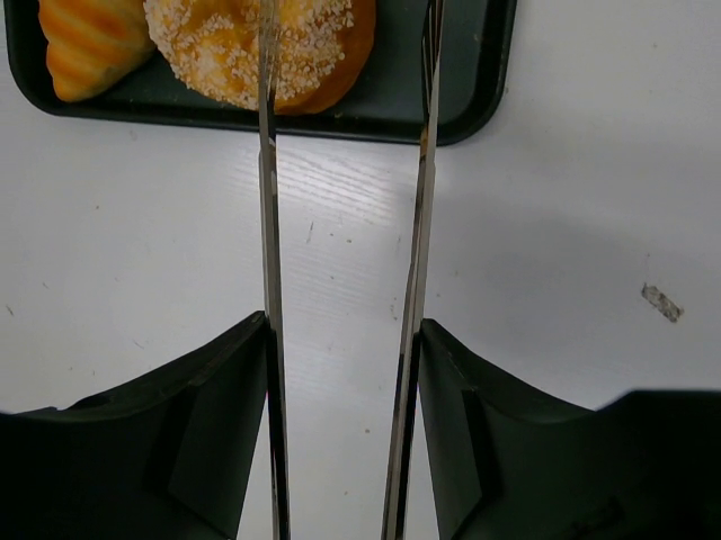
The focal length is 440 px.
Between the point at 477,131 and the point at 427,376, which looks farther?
the point at 477,131

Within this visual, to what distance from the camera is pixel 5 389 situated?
0.408 metres

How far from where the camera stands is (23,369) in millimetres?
398

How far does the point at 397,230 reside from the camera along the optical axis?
0.306m

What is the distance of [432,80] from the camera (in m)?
0.276

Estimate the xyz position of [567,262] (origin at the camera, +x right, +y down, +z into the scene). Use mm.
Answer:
(135, -8, 288)

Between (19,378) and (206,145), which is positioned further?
(19,378)

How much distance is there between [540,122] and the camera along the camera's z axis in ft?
0.900

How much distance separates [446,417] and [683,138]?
26.3cm

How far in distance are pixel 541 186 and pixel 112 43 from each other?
290 millimetres

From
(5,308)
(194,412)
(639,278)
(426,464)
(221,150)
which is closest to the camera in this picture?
(194,412)

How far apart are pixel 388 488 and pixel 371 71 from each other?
1.014 feet

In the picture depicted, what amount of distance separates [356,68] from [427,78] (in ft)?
0.150

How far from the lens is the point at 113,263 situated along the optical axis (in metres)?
0.355

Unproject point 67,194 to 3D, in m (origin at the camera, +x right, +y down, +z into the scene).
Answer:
(-0.235, -0.064, 0.350)

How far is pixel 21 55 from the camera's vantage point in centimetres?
31.1

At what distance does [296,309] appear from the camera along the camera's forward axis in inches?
13.09
